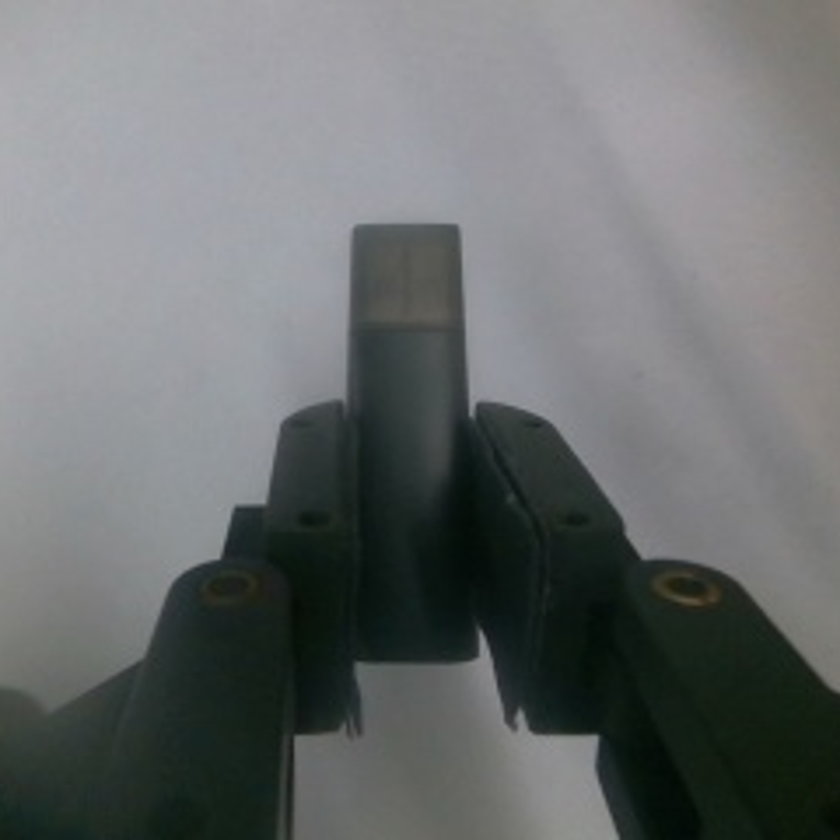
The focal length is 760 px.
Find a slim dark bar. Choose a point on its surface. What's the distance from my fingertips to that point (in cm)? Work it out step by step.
Where the fingertips would meet: pixel (402, 463), depth ≈ 11.2 cm
Slim dark bar: pixel (407, 337), depth ≈ 9.3 cm
Forward = object depth − fingertip depth = 9.3 − 11.2 = -1.9 cm
Right of the fingertips ≈ -0.1 cm
Down from the fingertips ≈ -1.6 cm
Straight-line distance = √(forward² + right² + down²) = √((-1.9)² + (-0.1)² + (-1.6)²) = 2.5 cm
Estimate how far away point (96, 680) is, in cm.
15.1
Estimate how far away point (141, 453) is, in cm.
16.6
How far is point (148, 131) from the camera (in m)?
0.197
